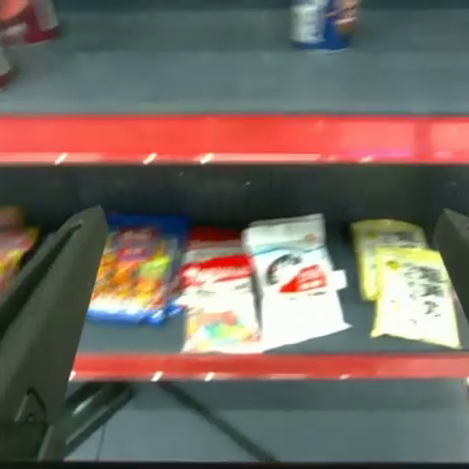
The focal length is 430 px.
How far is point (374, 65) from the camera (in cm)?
44.8
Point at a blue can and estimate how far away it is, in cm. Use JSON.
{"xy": [325, 18], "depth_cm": 45.1}
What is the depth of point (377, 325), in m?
0.69
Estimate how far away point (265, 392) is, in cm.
103.3
